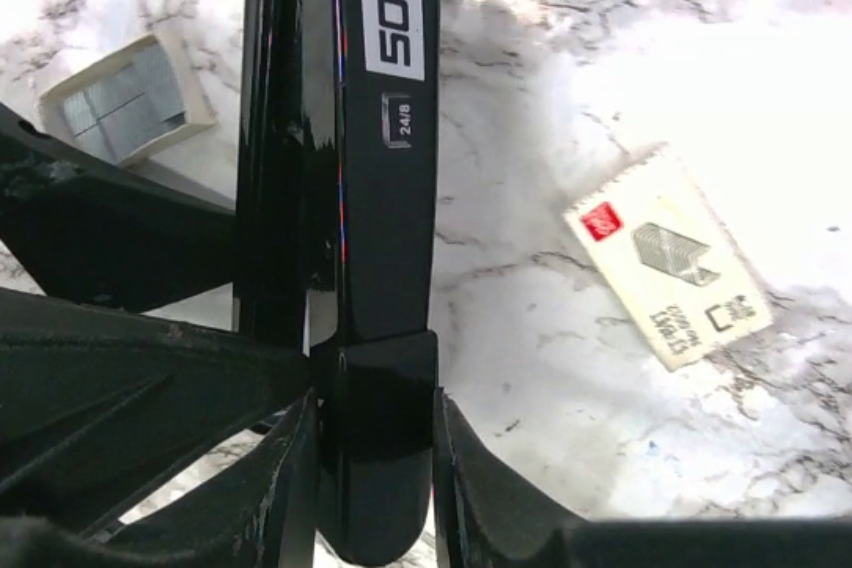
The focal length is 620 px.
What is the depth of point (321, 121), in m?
0.128
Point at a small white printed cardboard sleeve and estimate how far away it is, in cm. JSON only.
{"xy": [667, 257], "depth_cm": 16.1}
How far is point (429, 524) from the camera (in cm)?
23.1
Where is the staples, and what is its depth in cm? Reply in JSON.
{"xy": [115, 107], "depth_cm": 20.8}
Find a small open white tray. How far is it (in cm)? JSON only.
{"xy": [186, 76], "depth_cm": 19.6}
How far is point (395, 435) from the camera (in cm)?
13.9
